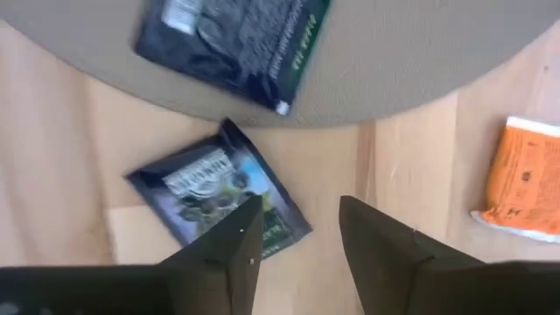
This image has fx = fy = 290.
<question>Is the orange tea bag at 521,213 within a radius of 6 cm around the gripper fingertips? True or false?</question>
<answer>false</answer>
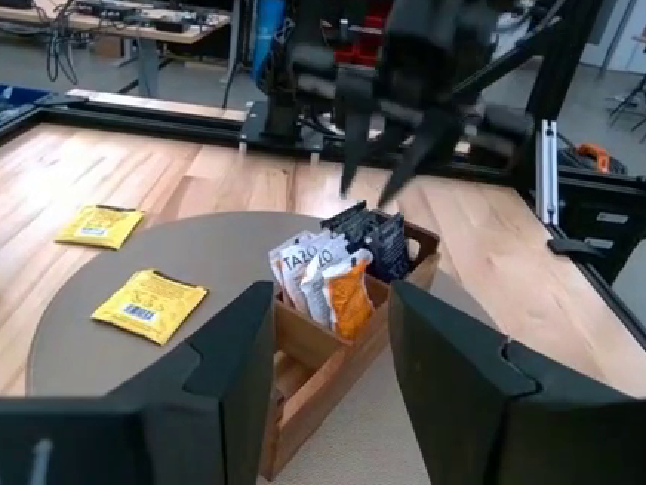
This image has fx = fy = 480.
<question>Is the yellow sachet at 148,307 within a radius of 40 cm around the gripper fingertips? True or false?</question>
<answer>true</answer>
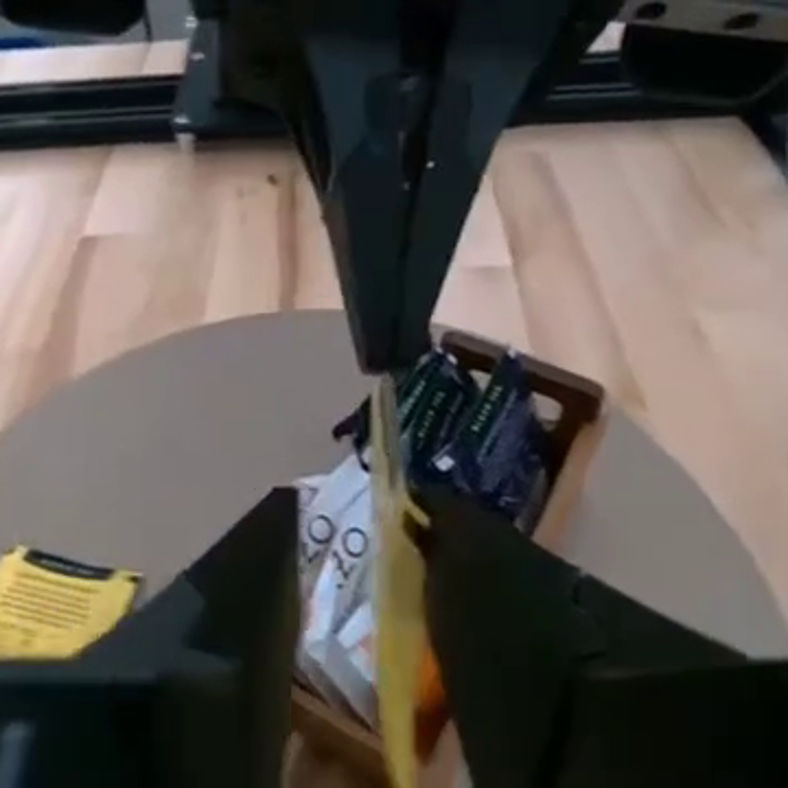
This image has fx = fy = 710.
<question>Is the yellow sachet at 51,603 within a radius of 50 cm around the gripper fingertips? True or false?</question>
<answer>true</answer>
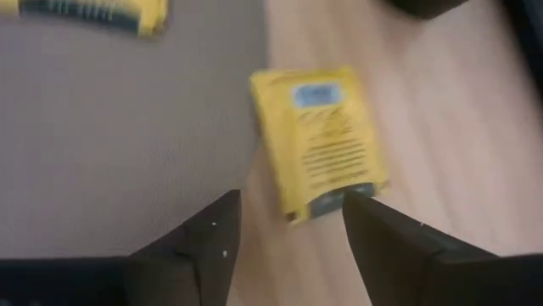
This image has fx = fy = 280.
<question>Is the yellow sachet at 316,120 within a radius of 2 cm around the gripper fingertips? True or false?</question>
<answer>false</answer>
